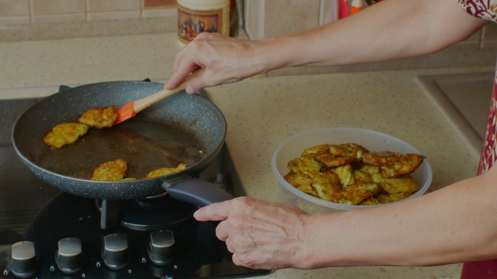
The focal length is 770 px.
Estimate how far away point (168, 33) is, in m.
1.399
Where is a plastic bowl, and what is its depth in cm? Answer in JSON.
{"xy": [339, 138], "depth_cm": 104.7}
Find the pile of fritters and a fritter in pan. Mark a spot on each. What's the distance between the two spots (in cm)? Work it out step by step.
Pile of fritters: at (354, 174), depth ≈ 93.8 cm
Fritter in pan: at (65, 134), depth ≈ 103.5 cm
Difference across the image ≈ 37.7 cm
Depth difference = 103.5 − 93.8 = 9.7 cm
Total distance = √(difference across the image² + depth difference²) = √(37.7² + 9.7²) = 38.9 cm
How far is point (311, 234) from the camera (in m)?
0.756
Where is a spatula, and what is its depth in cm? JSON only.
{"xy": [150, 100], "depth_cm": 105.8}
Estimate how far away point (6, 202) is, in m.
0.956
